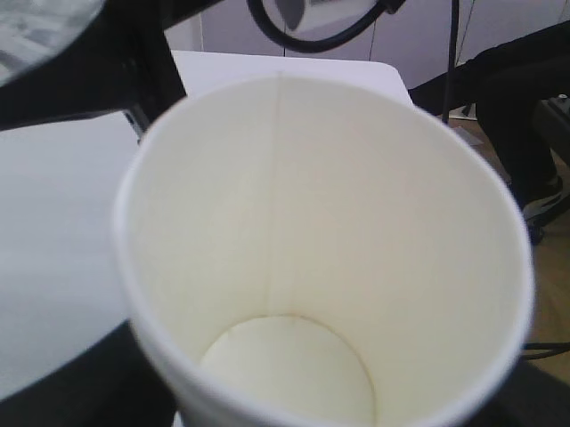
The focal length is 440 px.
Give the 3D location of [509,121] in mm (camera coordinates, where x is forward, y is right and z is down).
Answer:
(1268, 645, -223)

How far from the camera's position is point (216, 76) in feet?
1.581

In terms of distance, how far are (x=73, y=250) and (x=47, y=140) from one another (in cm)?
14.2

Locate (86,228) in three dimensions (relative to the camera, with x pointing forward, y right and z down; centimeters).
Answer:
(27.7, -12.4, 1.8)

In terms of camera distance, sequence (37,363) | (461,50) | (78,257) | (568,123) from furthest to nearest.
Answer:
(461,50), (568,123), (78,257), (37,363)

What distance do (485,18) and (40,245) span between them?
1.969 m

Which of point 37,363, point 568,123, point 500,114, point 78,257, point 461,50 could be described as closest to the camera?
point 37,363

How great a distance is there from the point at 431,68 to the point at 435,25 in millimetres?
186

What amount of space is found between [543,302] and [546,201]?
0.376 m

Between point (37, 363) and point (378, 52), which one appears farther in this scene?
point (378, 52)

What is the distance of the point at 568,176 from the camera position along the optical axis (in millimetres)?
1482

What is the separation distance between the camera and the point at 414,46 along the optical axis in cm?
193.0

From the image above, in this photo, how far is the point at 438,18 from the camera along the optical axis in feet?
6.027

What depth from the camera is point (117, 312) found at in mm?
226

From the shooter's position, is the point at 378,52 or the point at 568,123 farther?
the point at 378,52

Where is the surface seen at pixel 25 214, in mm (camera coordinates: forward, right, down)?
(284, -167, 10)

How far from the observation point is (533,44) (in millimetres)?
1289

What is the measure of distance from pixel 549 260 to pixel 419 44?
106.8 cm

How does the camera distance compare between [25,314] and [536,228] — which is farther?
[536,228]

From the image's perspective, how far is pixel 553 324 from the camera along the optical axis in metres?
1.129

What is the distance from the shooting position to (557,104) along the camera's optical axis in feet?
1.141

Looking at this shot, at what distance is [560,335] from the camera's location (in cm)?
110.2

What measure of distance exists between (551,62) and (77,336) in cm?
131.9
